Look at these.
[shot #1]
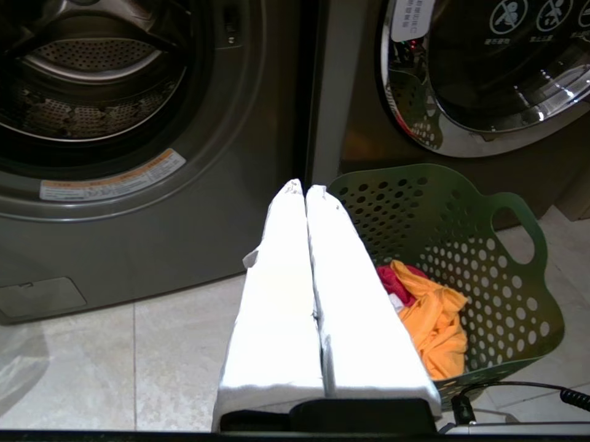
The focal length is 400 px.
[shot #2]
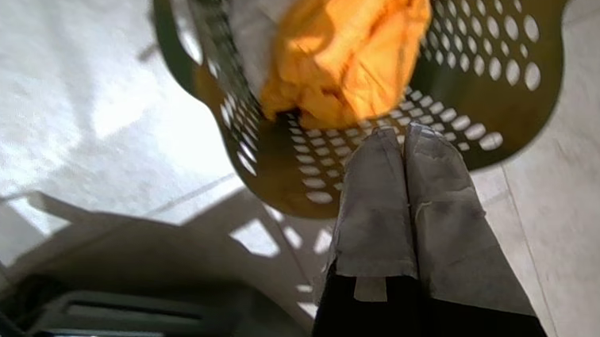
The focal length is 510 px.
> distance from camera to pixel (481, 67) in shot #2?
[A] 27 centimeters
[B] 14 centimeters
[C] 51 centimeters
[C]
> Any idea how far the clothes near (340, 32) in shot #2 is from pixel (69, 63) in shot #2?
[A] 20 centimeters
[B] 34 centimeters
[B]
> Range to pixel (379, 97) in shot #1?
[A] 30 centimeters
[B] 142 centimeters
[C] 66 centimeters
[C]
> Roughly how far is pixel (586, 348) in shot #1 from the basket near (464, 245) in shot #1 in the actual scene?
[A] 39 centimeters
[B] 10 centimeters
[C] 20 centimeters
[A]
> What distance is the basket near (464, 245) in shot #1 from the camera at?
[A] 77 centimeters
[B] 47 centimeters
[A]
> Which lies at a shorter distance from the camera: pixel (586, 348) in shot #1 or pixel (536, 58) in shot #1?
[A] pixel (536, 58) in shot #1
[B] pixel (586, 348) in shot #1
[A]
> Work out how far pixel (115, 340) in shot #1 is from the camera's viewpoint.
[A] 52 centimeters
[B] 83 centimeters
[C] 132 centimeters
[B]
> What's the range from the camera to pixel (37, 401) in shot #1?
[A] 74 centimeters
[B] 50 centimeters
[A]
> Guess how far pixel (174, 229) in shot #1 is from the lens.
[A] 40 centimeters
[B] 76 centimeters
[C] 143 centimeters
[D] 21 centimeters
[B]
